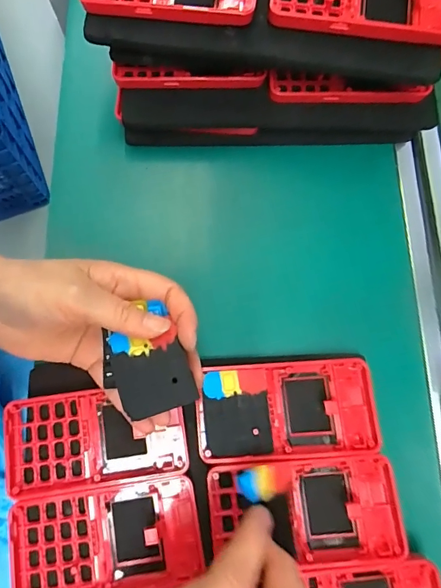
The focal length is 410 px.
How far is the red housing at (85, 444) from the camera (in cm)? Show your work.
Edge pixels: (4, 452), (183, 422)
True span ~ 12.6 cm
Span in pixels = sqrt((183 - 4)**2 + (452 - 422)**2) = 181 px
Distance = focal length * true span / span in pixels = 410 * 12.6 / 181 = 28.5 cm
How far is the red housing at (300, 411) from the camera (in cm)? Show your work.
Edge pixels: (195, 415), (375, 404)
True span ~ 12.6 cm
Span in pixels = sqrt((375 - 195)**2 + (415 - 404)**2) = 180 px
Distance = focal length * true span / span in pixels = 410 * 12.6 / 180 = 28.7 cm
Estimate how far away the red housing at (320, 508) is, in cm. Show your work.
Edge pixels: (210, 521), (400, 504)
True span ~ 12.5 cm
Span in pixels = sqrt((400 - 210)**2 + (521 - 504)**2) = 191 px
Distance = focal length * true span / span in pixels = 410 * 12.5 / 191 = 26.8 cm
